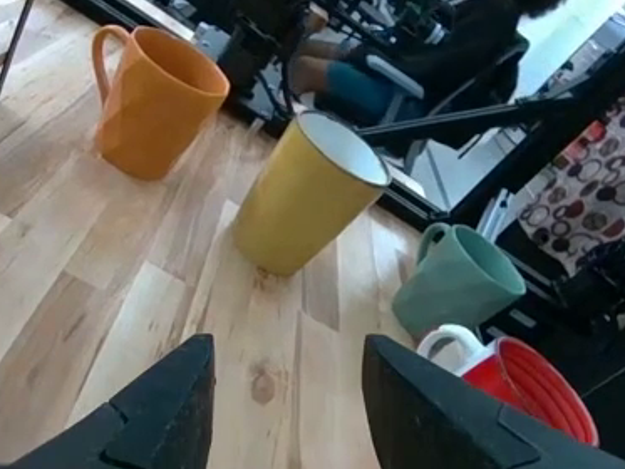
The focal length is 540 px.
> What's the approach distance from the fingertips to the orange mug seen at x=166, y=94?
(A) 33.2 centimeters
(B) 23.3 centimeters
(A) 33.2 centimeters
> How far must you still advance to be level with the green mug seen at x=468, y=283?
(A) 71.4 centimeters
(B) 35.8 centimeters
(B) 35.8 centimeters
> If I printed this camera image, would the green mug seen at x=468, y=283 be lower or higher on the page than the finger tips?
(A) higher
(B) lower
(A) higher
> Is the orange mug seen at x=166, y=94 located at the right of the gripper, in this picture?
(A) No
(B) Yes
(A) No
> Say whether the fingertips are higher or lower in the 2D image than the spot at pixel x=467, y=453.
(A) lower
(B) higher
(B) higher
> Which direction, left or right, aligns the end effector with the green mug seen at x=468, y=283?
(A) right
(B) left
(A) right
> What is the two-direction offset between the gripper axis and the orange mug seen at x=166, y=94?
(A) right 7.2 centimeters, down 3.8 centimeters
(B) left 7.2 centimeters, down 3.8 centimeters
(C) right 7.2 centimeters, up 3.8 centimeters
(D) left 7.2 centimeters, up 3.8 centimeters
(D) left 7.2 centimeters, up 3.8 centimeters
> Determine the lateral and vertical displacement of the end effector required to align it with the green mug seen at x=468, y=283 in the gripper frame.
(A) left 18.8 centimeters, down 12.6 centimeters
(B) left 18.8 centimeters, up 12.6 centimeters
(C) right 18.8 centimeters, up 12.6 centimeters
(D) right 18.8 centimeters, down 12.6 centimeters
(D) right 18.8 centimeters, down 12.6 centimeters
